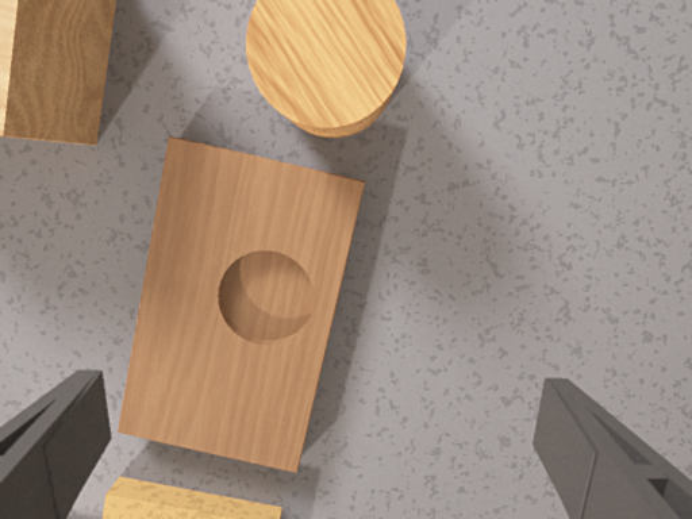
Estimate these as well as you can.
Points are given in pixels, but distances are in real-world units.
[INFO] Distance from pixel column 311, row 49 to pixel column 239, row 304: 4.0 inches
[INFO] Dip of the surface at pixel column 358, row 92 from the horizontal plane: 0 deg
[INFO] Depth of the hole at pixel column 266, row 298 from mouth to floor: 0.2 inches
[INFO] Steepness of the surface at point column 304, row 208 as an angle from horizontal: 0 deg
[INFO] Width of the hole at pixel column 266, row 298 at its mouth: 1.4 inches
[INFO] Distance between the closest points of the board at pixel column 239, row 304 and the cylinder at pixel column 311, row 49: 0.5 inches
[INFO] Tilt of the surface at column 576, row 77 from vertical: 90 deg
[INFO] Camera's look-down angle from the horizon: 81 deg
